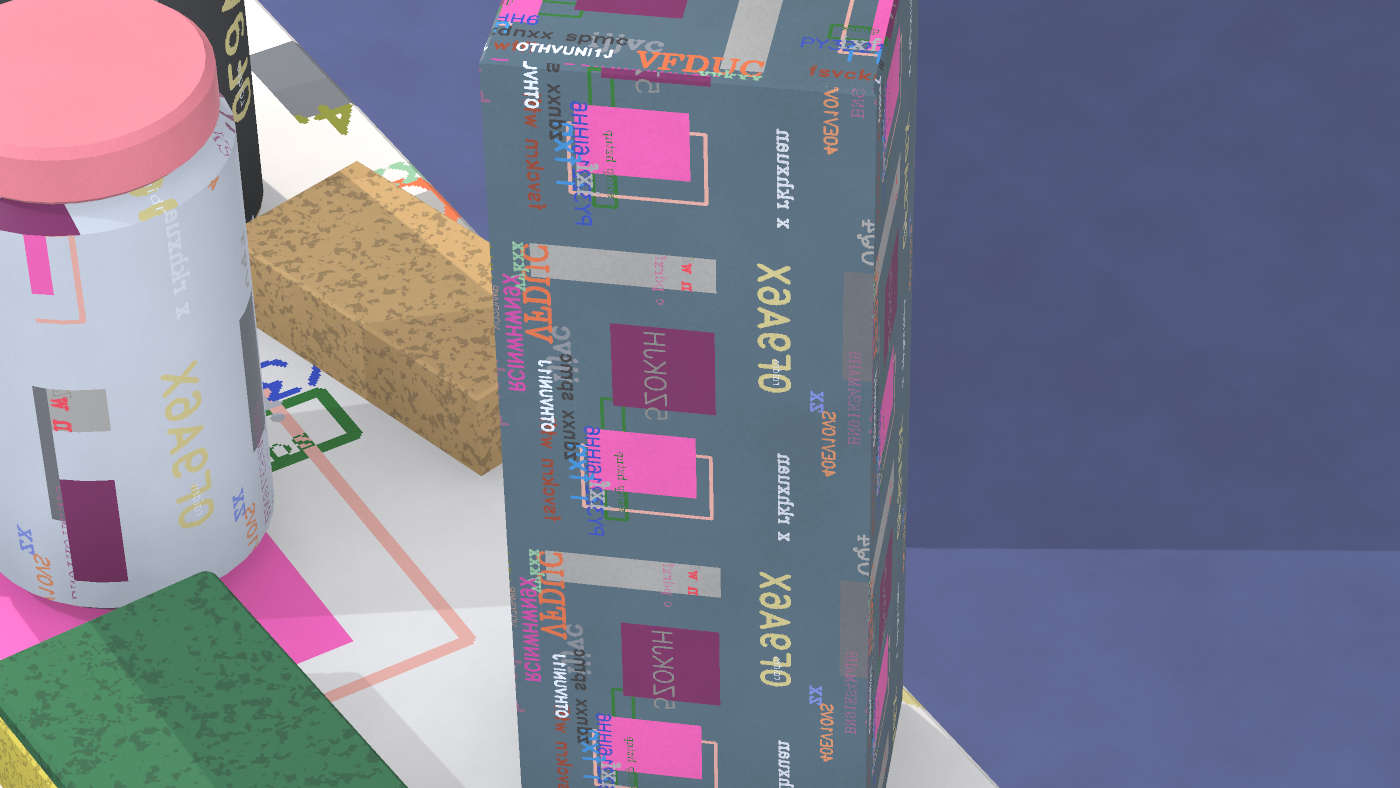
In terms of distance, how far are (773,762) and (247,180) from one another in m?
0.273

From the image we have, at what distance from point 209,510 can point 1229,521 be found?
1147 millimetres

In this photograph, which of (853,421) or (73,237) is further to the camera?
(73,237)

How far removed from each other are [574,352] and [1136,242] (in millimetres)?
1433

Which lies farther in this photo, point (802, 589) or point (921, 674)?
point (921, 674)

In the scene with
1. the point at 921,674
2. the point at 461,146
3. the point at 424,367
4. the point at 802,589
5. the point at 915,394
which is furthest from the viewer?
the point at 461,146

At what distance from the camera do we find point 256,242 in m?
1.030

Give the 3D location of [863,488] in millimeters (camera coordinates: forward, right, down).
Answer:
(810, 32, 19)

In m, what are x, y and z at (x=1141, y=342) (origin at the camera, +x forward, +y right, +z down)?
(2.141, 0.230, -0.027)

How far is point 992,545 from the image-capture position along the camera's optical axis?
2.019 m

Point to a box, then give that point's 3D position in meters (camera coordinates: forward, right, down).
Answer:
(385, 305), at (1.009, -0.077, -0.022)

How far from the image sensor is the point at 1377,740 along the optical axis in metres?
1.910

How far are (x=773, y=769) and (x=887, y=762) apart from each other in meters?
0.054

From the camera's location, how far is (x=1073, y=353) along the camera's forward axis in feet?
7.004

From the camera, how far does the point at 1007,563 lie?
2009 millimetres

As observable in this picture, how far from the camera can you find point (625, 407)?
0.807 m

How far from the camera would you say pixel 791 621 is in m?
0.835

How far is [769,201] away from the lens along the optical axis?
76.9 cm
